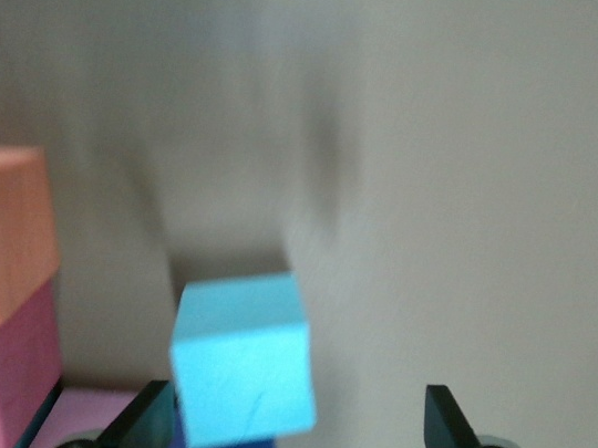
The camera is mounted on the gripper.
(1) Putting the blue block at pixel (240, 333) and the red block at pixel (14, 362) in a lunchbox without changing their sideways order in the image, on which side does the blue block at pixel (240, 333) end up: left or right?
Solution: right
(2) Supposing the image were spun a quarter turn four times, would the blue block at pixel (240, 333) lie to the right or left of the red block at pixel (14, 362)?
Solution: right
